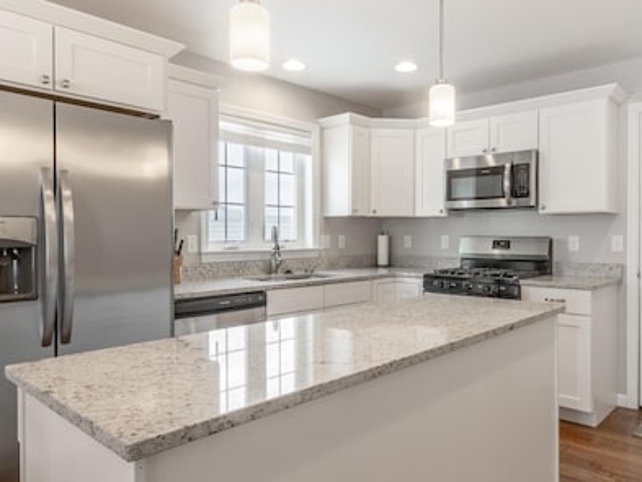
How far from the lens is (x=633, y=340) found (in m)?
3.49

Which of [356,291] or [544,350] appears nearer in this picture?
[544,350]

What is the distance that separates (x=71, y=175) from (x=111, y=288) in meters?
0.50

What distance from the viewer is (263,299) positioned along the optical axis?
3247 millimetres

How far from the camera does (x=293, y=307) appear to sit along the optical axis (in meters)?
3.43

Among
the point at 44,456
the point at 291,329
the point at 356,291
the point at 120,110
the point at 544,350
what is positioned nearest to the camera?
the point at 44,456

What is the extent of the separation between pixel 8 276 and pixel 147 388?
4.41ft

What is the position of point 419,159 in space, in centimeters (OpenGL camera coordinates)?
(84, 69, -445)

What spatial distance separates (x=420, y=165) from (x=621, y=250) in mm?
1701

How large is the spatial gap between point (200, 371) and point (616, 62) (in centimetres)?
370

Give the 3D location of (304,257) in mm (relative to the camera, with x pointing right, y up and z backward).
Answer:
(-125, -139, -4399)

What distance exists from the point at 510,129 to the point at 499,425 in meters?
2.67

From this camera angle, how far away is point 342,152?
14.4 feet

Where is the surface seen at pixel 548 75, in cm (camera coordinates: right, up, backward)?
(174, 126, -393)

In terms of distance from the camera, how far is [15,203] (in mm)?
2127

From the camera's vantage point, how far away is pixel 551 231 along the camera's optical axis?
3.92 metres

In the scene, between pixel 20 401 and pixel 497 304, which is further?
pixel 497 304

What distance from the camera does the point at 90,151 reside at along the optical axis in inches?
91.5

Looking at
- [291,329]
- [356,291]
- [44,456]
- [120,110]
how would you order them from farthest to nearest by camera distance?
[356,291]
[120,110]
[291,329]
[44,456]

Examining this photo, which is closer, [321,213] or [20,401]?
[20,401]

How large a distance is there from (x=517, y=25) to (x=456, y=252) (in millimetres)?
2011

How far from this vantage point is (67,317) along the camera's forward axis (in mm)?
2216

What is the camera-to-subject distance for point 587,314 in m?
3.18
